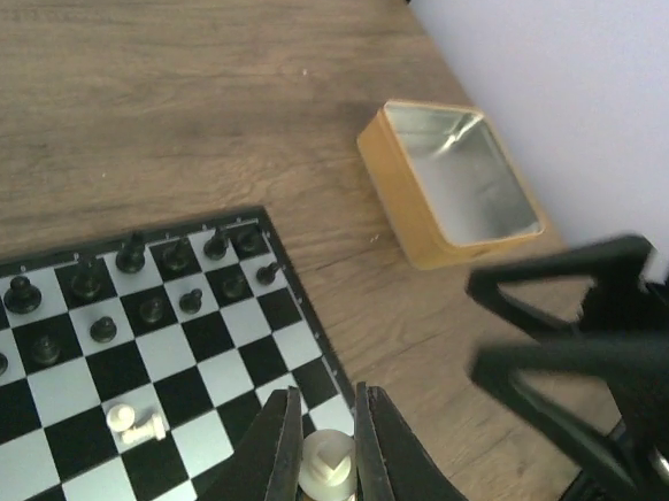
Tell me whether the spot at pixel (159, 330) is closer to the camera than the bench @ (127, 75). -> yes
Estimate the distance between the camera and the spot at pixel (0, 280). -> 10.8 inches
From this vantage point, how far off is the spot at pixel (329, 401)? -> 3.3 inches
